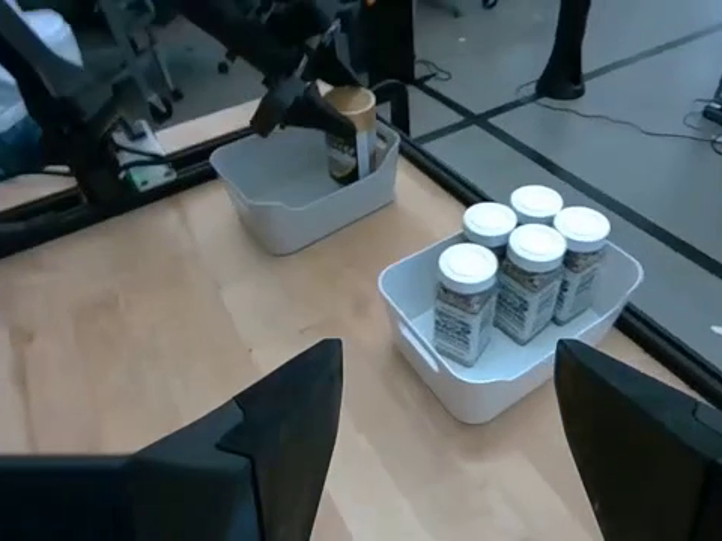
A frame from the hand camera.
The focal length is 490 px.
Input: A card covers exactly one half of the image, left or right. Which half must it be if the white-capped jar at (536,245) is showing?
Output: Left.
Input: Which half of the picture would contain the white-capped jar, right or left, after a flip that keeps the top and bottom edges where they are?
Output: Left.
